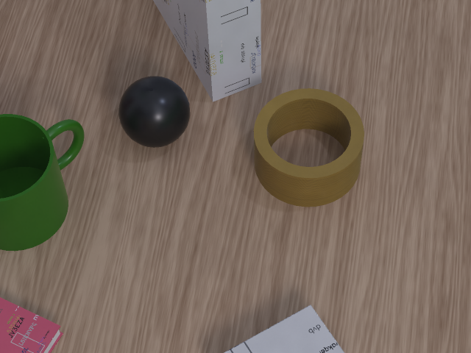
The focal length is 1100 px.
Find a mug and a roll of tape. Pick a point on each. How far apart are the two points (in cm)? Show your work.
Mug: pixel (23, 169), depth ≈ 103.2 cm
Roll of tape: pixel (310, 117), depth ≈ 103.8 cm
Difference in the image plane ≈ 27.4 cm
Depth difference = 103.8 - 103.2 = 0.6 cm
Total distance = √(difference in the image plane² + depth difference²) = √(27.4² + 0.6²) = 27.4 cm
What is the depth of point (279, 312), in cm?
94.8
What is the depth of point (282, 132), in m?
1.05
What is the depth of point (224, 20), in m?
0.98
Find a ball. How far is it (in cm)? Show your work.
Pixel: (154, 111)
Opposite edges: (118, 111), (189, 111)
Apparent span = 189 - 118 = 71 px
True span ≈ 6.5 cm
Distance = focal length × true span / apparent span = 1100 × 6.5 / 71 = 100.7 cm
